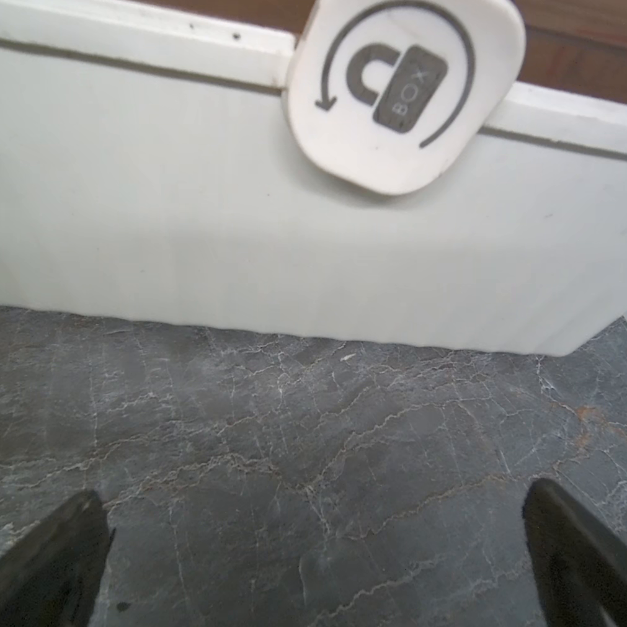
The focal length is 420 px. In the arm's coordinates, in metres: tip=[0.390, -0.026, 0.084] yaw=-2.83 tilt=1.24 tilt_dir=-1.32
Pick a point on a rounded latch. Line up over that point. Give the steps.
Rounded latch: at (404, 67)
Where the gripper would land: (272, 591)
Offset right in the image ≈ 0.011 m
Offset up in the image ≈ 0.079 m
Image right, in the arm's axes = (cos(yaw), sin(yaw)) = (cos(-2.83), sin(-2.83)) = (-0.952, -0.307)
Image up, in the arm's axes = (-sin(yaw), cos(yaw)) = (0.307, -0.952)
Move = offset right · image right + offset up · image up = 0.011 · (-0.952, -0.307) + 0.079 · (0.307, -0.952) = (0.014, -0.079) m
Goal = tip + move = (0.390, -0.026) + (0.014, -0.079) = (0.404, -0.105) m
Length of the move = √(0.014² + (-0.079)²) = 0.080 m
Lined up before moving (within 0.02 m)? 0.080 ≥ 0.02, so no
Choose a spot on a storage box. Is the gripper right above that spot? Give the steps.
Storage box: at (172, 214)
Where the gripper would land: (272, 591)
Offset right in the image ≈ -0.051 m
Offset up in the image ≈ 0.088 m
Image right, in the arm's axes = (cos(yaw), sin(yaw)) = (cos(-2.83), sin(-2.83)) = (-0.952, -0.307)
Image up, in the arm's axes = (-sin(yaw), cos(yaw)) = (0.307, -0.952)
Move = offset right · image right + offset up · image up = -0.051 · (-0.952, -0.307) + 0.088 · (0.307, -0.952) = (0.076, -0.068) m
Goal = tip + move = (0.390, -0.026) + (0.076, -0.068) = (0.466, -0.094) m
Length of the move = √(0.076² + (-0.068)²) = 0.102 m
Lined up (within 0.02 m)? 0.102 ≥ 0.02, so no
